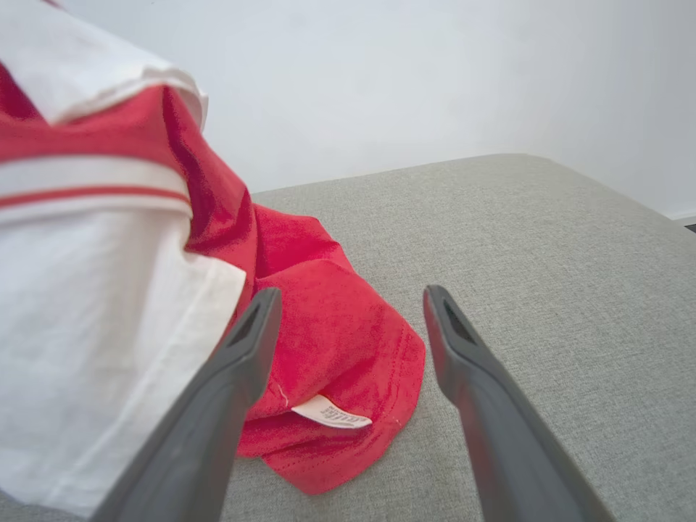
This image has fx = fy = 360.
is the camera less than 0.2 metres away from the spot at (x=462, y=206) Nope.
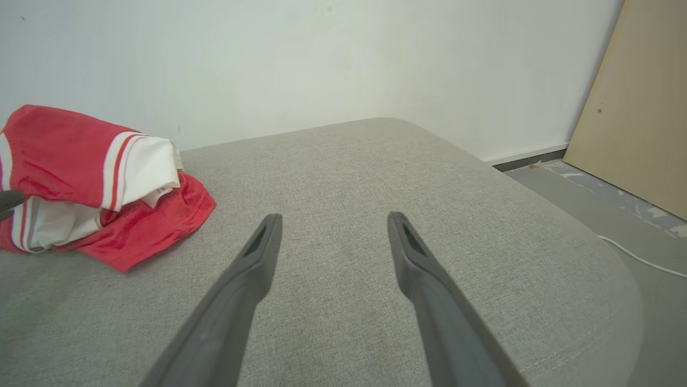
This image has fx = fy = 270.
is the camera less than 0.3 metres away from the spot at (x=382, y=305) Yep.
